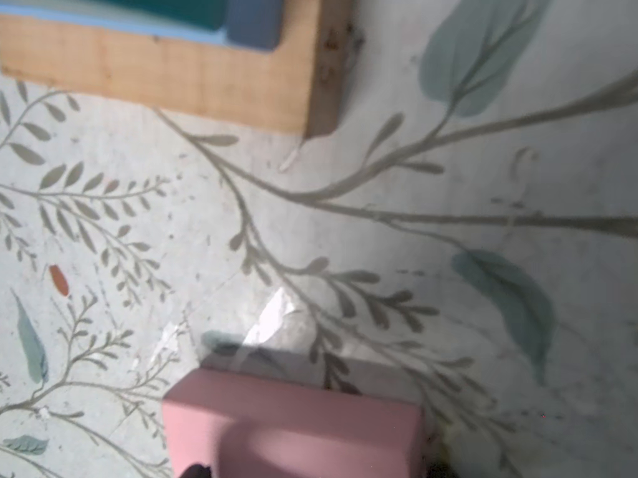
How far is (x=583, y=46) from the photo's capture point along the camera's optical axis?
2.55 inches

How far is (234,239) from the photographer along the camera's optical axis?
9.8 centimetres

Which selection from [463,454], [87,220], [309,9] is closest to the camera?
[309,9]

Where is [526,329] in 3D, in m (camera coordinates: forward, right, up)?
(0.078, 0.039, -0.016)

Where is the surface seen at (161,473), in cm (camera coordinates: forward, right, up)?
(13.0, -4.9, -6.9)

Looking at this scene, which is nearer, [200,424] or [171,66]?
[171,66]

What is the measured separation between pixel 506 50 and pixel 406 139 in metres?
0.020

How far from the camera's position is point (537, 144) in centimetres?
7.0

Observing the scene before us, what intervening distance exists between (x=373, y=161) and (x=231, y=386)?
6.2 cm

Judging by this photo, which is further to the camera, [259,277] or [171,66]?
[259,277]

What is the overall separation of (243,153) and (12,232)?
0.087m

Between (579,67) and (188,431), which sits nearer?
(579,67)

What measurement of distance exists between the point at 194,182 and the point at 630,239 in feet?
0.284

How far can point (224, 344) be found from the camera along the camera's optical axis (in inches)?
4.22

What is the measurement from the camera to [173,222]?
10.4 centimetres

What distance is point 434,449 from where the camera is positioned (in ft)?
0.300

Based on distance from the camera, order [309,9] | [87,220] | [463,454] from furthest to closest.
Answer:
[87,220] → [463,454] → [309,9]

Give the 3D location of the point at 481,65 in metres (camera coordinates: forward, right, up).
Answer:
(0.070, 0.027, 0.027)

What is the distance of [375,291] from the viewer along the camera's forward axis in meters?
0.088

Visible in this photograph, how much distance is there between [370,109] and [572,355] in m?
0.056

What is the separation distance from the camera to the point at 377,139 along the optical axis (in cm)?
8.0

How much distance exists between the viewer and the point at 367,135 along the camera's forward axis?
3.17 inches

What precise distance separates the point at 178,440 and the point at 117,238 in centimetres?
5.1
